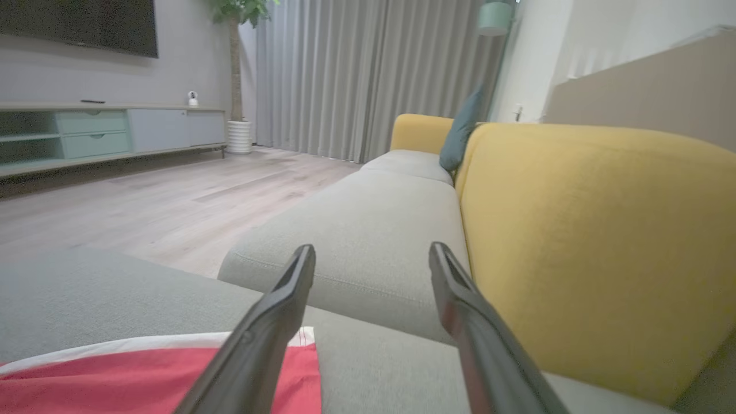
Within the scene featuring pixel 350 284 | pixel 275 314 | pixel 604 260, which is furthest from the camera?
pixel 350 284

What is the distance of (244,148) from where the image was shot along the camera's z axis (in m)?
3.352

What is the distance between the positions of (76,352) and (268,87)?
4.217 m

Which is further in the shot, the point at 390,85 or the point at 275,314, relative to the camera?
the point at 390,85

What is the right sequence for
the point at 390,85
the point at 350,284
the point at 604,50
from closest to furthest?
the point at 350,284 → the point at 604,50 → the point at 390,85

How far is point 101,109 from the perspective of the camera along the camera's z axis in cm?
179.4

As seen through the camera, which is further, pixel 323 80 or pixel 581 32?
pixel 323 80

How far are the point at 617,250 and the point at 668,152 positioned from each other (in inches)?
5.42

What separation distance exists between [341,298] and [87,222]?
155.6 centimetres

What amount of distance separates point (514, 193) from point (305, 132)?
371.9 centimetres

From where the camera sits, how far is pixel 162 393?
0.236 m

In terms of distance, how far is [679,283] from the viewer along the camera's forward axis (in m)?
0.351

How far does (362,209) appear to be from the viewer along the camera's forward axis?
858 mm

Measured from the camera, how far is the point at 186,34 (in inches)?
102.27

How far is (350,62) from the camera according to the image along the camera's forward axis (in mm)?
3425

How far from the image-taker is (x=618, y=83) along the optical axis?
32.43 inches

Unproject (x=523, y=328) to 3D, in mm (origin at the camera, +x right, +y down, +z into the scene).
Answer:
(247, 157, 448)

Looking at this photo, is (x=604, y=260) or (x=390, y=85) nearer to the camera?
(x=604, y=260)

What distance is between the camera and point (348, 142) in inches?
147.87

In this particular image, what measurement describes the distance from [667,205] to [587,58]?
142.3cm

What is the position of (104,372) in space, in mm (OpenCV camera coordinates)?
(-232, 125, 239)

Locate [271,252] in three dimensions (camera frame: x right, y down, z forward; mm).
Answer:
(-208, 48, 610)

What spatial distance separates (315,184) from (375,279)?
81.96 inches
